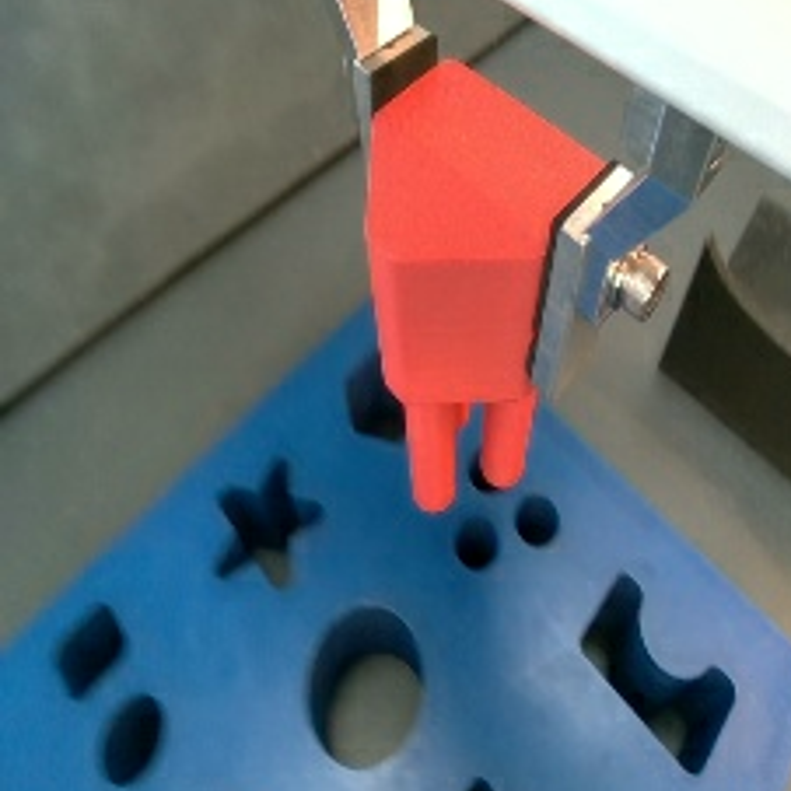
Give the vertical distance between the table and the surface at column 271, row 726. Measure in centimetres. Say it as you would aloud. Five centimetres
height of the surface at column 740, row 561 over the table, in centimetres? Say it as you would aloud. Zero centimetres
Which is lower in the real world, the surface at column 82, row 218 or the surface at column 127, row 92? The surface at column 82, row 218
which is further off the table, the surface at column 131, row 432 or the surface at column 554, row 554 The surface at column 554, row 554
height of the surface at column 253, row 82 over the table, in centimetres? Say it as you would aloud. Five centimetres
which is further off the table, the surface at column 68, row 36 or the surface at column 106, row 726 The surface at column 68, row 36
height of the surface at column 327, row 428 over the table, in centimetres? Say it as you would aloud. Five centimetres
